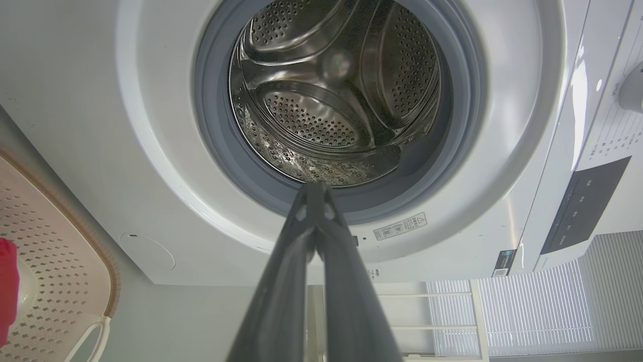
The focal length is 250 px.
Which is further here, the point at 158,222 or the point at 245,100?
the point at 245,100

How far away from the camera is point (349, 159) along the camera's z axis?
2.472 ft

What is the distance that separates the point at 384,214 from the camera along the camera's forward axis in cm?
37.5

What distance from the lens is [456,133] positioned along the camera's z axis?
11.54 inches

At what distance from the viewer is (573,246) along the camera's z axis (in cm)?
37.0

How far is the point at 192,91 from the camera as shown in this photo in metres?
0.30

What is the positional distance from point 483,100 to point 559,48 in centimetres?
7.8

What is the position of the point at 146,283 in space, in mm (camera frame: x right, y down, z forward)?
(-396, 249, 555)

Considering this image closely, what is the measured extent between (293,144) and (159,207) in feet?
1.34

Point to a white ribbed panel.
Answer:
(538,311)

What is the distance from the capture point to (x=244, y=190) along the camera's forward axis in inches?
14.78

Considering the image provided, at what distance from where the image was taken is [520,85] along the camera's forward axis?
257mm

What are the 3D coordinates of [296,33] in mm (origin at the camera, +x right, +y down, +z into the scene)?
(-57, -341, 596)

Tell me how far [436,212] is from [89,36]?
1.581 ft

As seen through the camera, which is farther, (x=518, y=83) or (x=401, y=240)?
(x=401, y=240)

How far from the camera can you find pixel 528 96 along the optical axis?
0.853ft

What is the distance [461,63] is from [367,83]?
1.338ft

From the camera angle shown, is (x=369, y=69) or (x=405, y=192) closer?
(x=405, y=192)
